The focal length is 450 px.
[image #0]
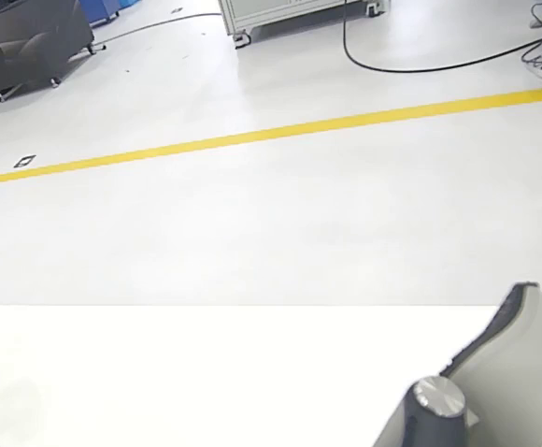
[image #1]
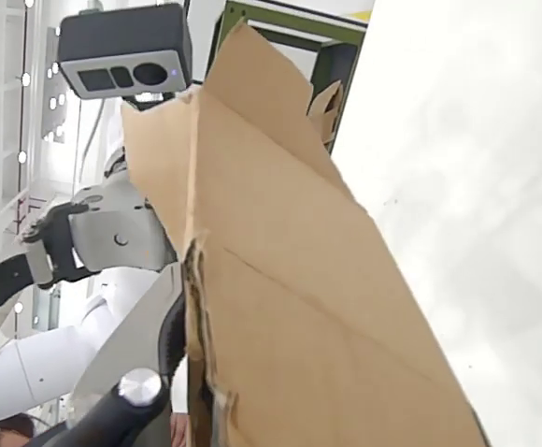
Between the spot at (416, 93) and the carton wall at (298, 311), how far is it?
About 0.46 m.
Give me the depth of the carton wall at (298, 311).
0.08 m, roughly.
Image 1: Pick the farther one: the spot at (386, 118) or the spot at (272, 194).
The spot at (386, 118) is further.
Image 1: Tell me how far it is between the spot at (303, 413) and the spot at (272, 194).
Roughly 0.06 m.
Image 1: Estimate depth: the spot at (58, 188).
6.57 m from the camera.
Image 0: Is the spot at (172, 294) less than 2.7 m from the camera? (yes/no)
Yes
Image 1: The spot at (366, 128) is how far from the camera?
The depth is 0.60 m.
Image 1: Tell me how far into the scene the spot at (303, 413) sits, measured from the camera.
0.07 m from the camera.
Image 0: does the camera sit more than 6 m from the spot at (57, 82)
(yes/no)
No
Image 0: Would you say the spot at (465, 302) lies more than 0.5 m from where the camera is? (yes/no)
Yes
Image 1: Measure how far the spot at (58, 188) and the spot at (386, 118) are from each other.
Estimated: 6.95 m.
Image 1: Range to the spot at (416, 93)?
0.50 m, roughly.
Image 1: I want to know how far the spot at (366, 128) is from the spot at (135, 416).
My estimate is 0.56 m.
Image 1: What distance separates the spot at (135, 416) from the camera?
I'd say 0.08 m.
